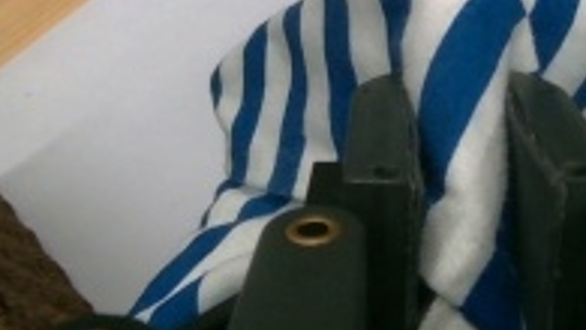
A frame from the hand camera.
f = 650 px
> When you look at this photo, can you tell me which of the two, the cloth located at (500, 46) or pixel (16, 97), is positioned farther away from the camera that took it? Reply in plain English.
That's pixel (16, 97).
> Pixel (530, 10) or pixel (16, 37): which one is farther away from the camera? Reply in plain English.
The more distant is pixel (16, 37).
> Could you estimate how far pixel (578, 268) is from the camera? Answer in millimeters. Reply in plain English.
It's about 73 millimetres away.
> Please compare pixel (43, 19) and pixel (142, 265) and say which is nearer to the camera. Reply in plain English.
Pixel (142, 265) sits closer.
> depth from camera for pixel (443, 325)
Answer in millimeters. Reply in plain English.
Somewhere near 82 millimetres.
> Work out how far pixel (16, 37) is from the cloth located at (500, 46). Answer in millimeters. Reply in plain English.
Somewhere around 427 millimetres.
